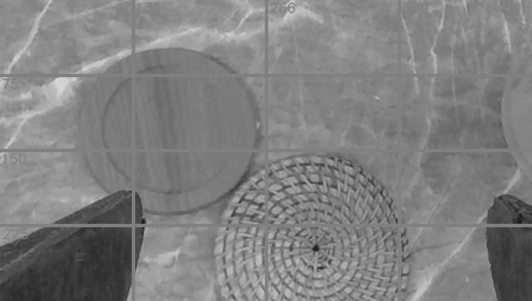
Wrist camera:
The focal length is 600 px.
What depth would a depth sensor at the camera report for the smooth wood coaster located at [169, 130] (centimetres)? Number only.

32.4

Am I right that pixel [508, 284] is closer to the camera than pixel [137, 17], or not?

Yes

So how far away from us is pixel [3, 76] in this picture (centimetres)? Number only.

32.1

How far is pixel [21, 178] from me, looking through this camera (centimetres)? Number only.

31.1

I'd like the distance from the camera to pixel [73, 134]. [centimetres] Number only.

32.0

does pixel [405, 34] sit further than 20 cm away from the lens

Yes

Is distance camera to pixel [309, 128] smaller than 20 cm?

No

